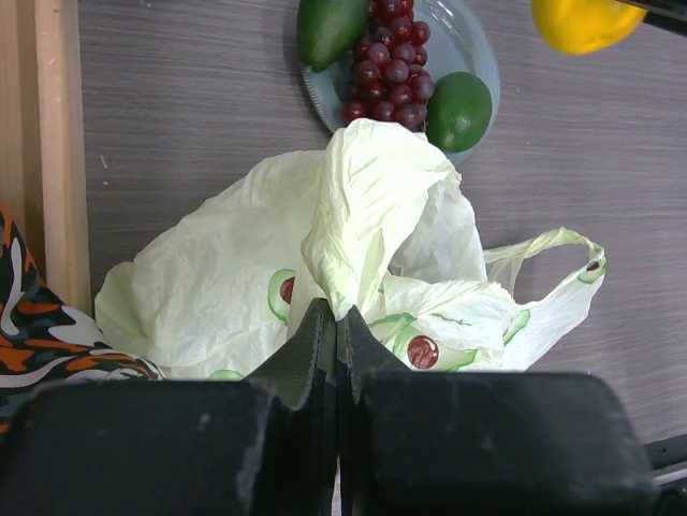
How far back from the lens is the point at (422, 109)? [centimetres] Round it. 37cm.
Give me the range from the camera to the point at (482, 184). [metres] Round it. 0.46m.
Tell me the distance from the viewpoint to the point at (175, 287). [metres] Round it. 0.27m.
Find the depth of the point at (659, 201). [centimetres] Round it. 55cm.
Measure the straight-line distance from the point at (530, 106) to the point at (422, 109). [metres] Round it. 0.20m.
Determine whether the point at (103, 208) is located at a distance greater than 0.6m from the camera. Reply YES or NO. NO.
